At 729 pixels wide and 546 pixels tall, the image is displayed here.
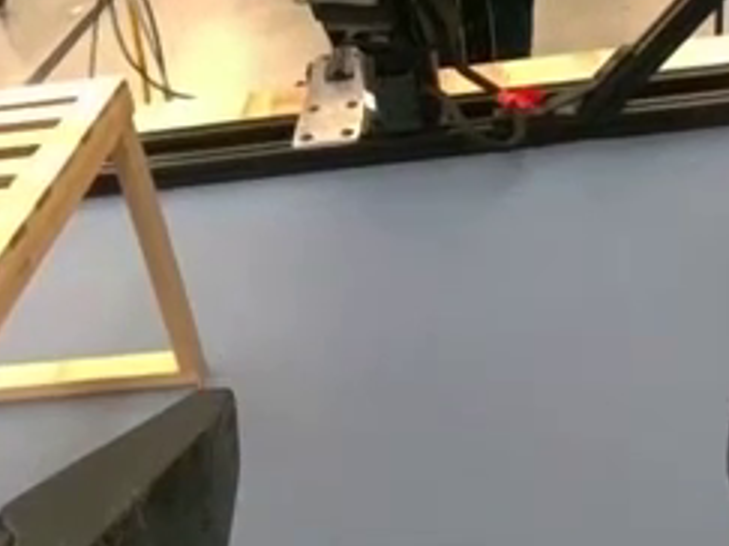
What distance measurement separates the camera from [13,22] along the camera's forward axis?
4148 mm

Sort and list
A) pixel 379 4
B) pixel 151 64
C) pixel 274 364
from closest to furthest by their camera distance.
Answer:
pixel 274 364
pixel 379 4
pixel 151 64

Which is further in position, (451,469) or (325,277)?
(325,277)

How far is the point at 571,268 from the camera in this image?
1.826 ft

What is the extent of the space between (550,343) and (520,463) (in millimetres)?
88

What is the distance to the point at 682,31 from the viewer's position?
25.42 inches

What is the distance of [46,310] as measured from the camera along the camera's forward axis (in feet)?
1.979

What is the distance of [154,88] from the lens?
1.379 m

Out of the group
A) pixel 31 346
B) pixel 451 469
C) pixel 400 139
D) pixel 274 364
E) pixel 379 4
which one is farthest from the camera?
pixel 400 139

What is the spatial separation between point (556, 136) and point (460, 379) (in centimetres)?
27.0

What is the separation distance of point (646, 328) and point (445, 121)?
262 millimetres

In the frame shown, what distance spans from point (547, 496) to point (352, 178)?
13.14 inches

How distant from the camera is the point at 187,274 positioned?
24.32 inches

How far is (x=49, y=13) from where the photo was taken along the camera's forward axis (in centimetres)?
421.7

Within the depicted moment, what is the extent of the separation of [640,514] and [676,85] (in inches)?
16.24

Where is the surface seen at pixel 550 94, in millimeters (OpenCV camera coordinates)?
(140, -133, 720)

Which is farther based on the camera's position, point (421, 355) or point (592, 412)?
point (421, 355)

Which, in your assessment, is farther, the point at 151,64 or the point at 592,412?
the point at 151,64

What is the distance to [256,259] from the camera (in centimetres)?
61.8

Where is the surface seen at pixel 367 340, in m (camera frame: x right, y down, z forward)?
(0.002, 0.037, 0.529)

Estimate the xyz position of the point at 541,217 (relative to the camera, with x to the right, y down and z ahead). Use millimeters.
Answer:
(112, -35, 610)

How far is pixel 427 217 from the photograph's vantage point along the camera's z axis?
63.1 cm

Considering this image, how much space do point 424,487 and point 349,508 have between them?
3.4cm
